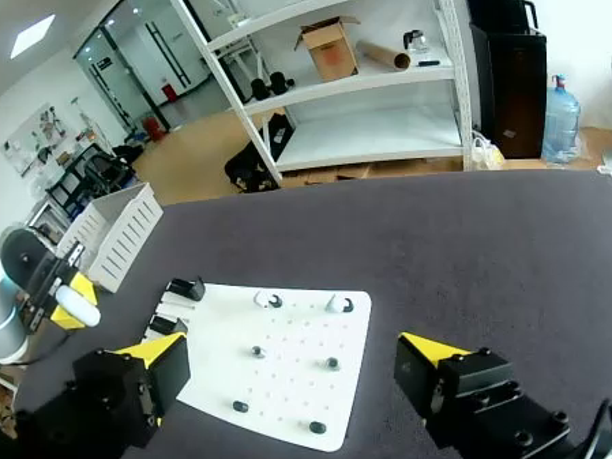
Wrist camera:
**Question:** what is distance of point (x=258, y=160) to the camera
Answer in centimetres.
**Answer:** About 182.5 centimetres

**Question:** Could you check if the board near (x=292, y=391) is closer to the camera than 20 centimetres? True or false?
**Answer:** False

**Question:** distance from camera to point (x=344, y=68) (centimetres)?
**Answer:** About 117.6 centimetres

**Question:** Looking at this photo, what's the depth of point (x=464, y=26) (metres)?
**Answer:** About 1.091 metres

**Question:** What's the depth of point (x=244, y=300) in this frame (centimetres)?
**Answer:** About 33.2 centimetres

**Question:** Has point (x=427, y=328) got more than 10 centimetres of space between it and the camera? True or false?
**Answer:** True

